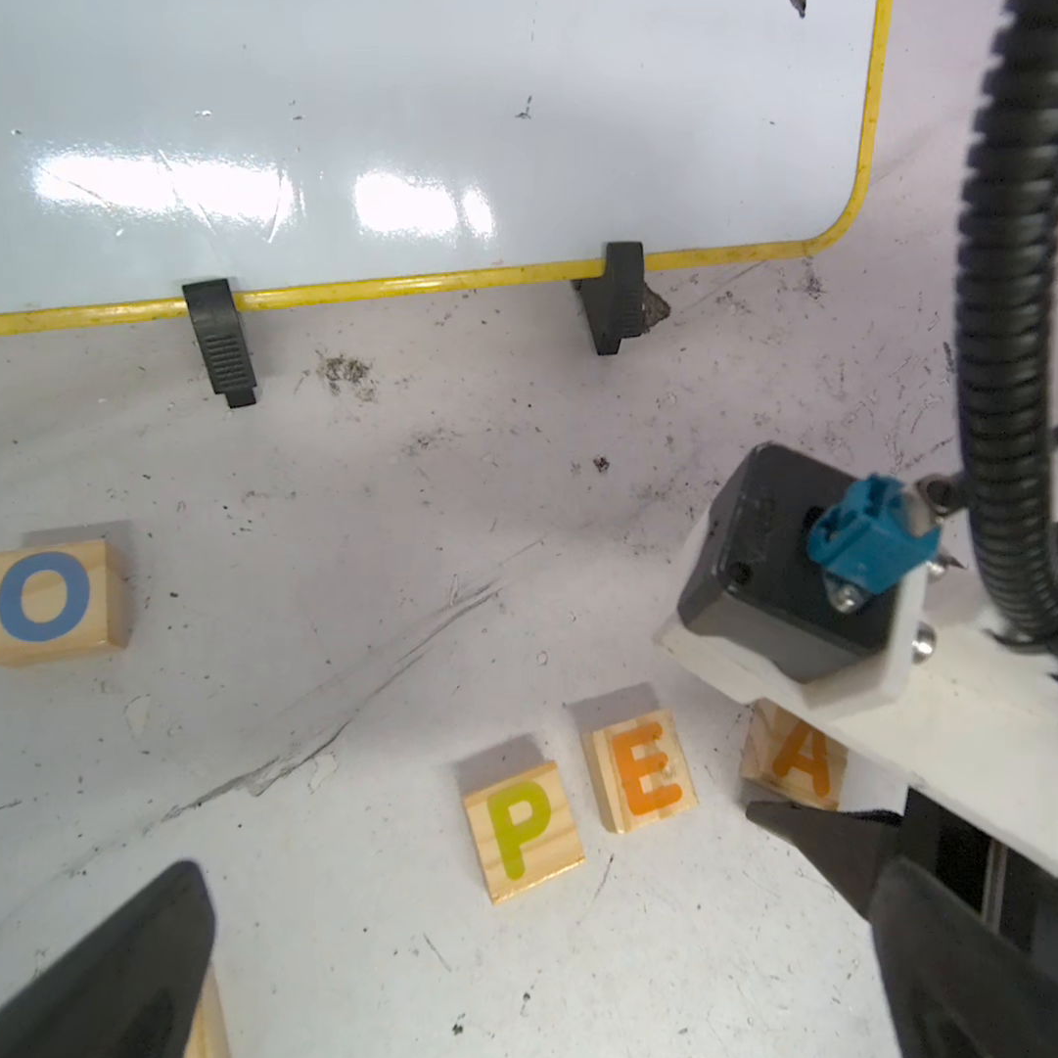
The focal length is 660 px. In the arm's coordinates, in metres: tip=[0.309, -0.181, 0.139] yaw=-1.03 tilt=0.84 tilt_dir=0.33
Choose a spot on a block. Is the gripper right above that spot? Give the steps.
Block: at (524, 832)
Spot straight below the gripper: (469, 844)
Offset right in the image ≈ 0.015 m
Offset up in the image ≈ 0.002 m
Image right, in the arm's axes = (cos(yaw), sin(yaw)) = (cos(-1.03), sin(-1.03)) = (0.515, -0.857)
Image up, in the arm's axes = (-sin(yaw), cos(yaw)) = (0.857, 0.515)
Move = offset right · image right + offset up · image up = 0.015 · (0.515, -0.857) + 0.002 · (0.857, 0.515) = (0.009, -0.012) m
Goal = tip + move = (0.309, -0.181) + (0.009, -0.012) = (0.318, -0.193) m
Length of the move = √(0.009² + (-0.012)²) = 0.015 m
Lined up (within 0.02 m)? 0.015 < 0.02, so yes
